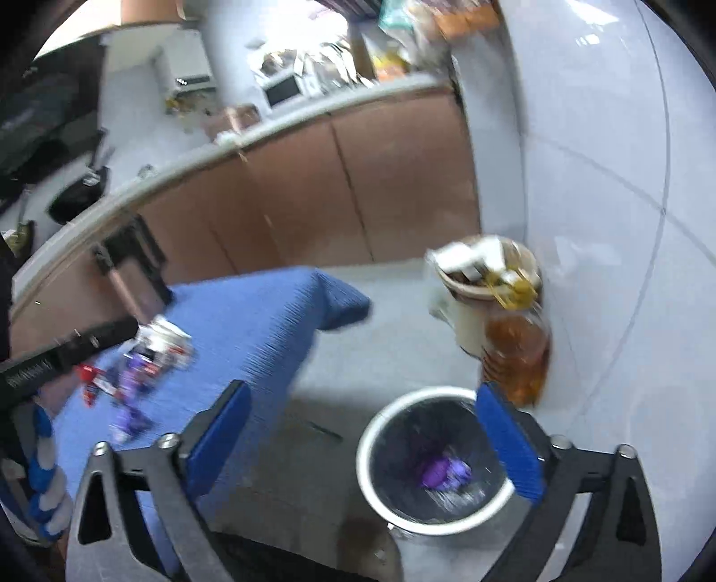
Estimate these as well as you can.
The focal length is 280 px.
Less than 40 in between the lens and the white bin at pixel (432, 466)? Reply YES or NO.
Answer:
YES
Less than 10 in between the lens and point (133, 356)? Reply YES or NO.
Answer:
NO
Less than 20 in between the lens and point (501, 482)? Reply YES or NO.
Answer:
YES
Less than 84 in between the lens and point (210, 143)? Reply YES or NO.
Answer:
YES
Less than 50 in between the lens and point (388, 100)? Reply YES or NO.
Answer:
YES
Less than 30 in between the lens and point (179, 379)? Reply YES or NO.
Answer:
YES
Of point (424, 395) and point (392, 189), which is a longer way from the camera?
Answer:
As for point (424, 395) and point (392, 189), the farther away is point (392, 189).
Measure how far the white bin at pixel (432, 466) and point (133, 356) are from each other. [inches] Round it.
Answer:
The distance of the white bin at pixel (432, 466) from point (133, 356) is about 24 in.
